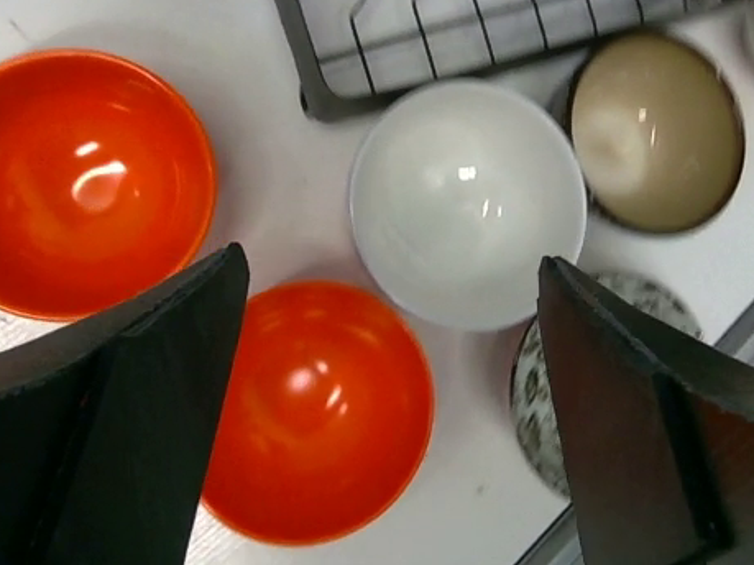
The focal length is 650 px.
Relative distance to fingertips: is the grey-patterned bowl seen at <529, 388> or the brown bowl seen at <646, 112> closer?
The grey-patterned bowl.
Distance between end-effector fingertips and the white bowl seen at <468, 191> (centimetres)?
Approximately 22.4 cm.
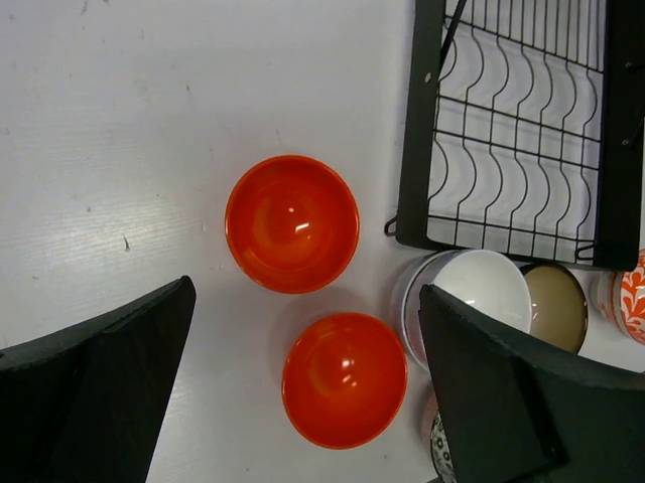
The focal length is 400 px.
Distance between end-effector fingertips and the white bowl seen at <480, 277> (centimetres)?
Approximately 25.3 cm.
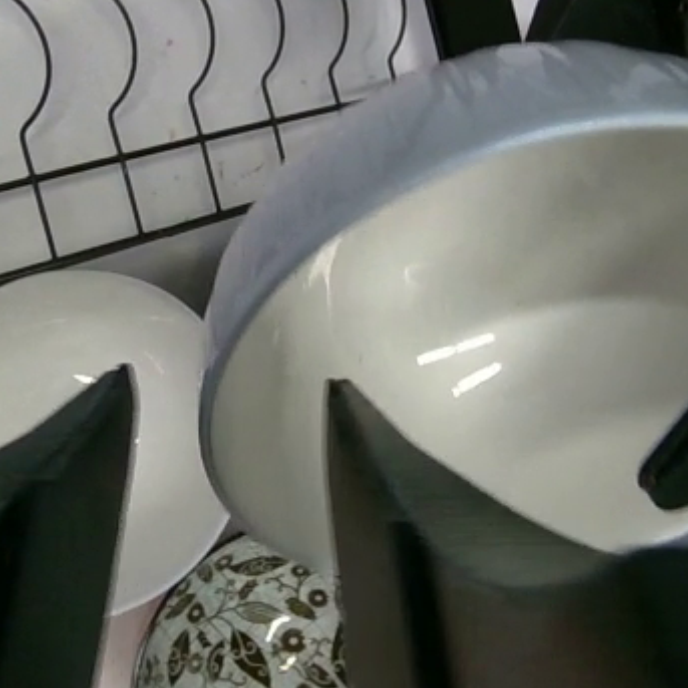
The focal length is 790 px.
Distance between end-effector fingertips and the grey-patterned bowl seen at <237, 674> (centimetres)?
Approximately 24.0 cm.
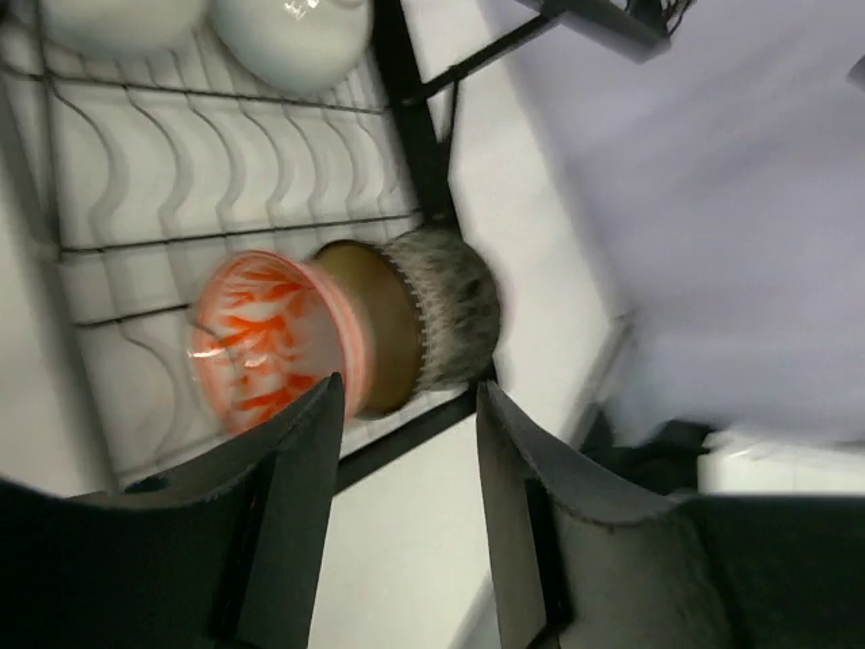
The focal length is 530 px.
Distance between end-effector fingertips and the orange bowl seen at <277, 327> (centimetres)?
Approximately 15.9 cm.
